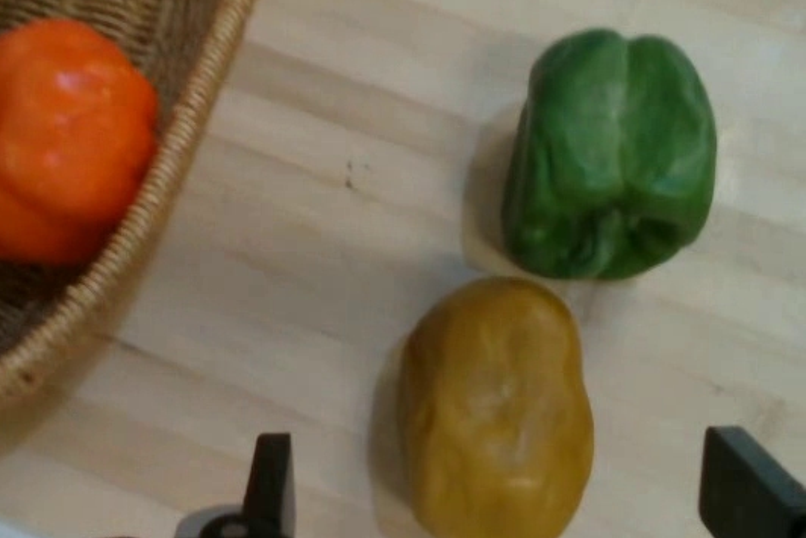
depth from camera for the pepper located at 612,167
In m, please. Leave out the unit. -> 0.303
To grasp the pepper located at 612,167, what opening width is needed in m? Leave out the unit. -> 0.065
